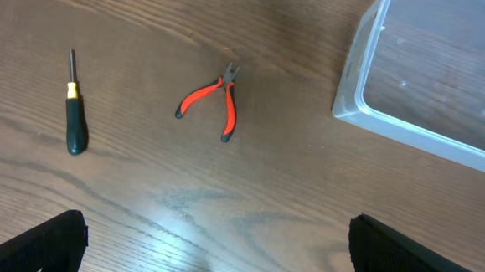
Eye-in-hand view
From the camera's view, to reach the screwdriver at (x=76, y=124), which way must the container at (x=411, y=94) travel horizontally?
left

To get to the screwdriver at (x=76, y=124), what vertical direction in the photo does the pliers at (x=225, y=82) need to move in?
down

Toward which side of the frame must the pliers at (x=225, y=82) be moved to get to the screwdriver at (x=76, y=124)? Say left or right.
left

